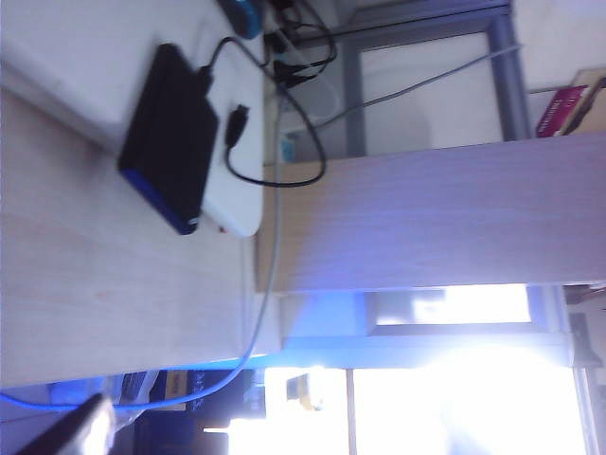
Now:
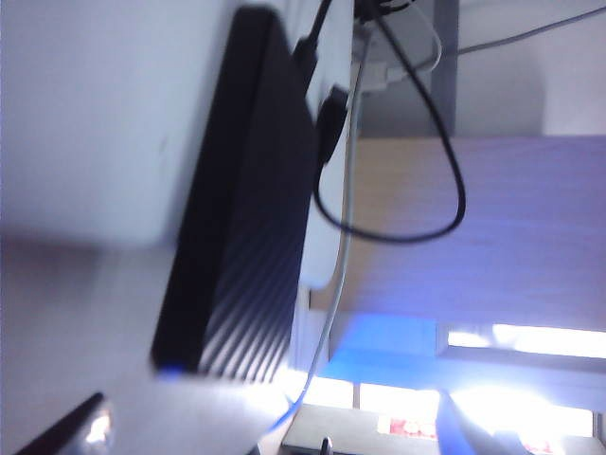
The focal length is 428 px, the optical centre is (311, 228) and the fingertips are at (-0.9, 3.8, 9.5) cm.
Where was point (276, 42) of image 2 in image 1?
[180, 60]
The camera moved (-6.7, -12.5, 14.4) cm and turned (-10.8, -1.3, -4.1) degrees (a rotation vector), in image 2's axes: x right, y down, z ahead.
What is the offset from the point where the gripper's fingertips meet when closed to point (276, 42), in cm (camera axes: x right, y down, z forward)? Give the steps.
Match in image 1: (180, 60)
Lens distortion: small
With the camera's turn undone = (180, 60) rotated by (10.8, 1.3, 4.1) degrees = (194, -50)
Shift in y = -50 - 42 = -92 px
Pixels from centre = -50 - 228 = -278 px
Depth = (focal length * move down - pixels from centre * move ahead) / shift = (428 * (-12.5) - (-278) * 14.4) / (-92) = (-5350 - (-4003.2)) / (-92) = -1346.8 / (-92) = 14.6 cm
Right of the camera = (x - centre x) * depth / focal length = (276 - 311) * 14.6 / 428 = -1.2 cm
Down from the camera = (y - centre y) * depth / focal length = (42 - 228) * 14.6 / 428 = -6.3 cm
From the fingertips = (right, down, depth) - fingertips = (-1.2, -6.3, 14.6) - (-0.9, 3.8, 9.5) = (-0.3, -10.1, 5.1) cm
If I closed now, would that point be between the fingertips? no
